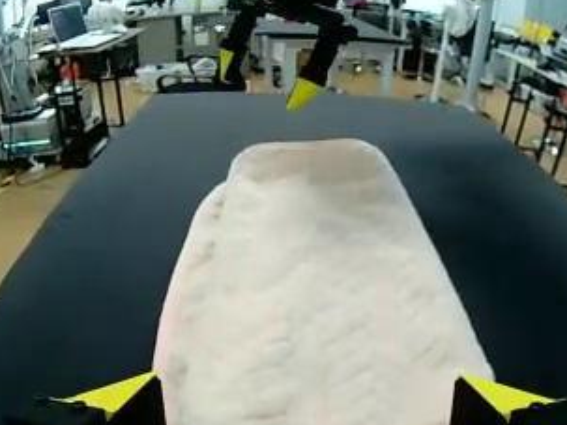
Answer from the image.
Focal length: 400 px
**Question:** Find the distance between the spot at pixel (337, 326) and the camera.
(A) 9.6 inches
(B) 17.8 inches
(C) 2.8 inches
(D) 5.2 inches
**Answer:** (A) 9.6 inches

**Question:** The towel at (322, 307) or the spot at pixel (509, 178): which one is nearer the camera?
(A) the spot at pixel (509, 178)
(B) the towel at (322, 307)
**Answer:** (B) the towel at (322, 307)

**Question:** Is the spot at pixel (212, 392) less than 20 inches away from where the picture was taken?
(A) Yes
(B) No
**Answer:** (A) Yes

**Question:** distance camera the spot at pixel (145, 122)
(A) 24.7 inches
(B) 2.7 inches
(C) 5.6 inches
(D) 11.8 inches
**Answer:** (A) 24.7 inches

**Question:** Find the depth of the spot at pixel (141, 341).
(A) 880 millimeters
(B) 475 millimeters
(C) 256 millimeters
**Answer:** (C) 256 millimeters

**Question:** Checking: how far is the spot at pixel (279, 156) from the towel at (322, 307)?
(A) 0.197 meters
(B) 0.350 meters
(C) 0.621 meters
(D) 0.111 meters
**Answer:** (A) 0.197 meters

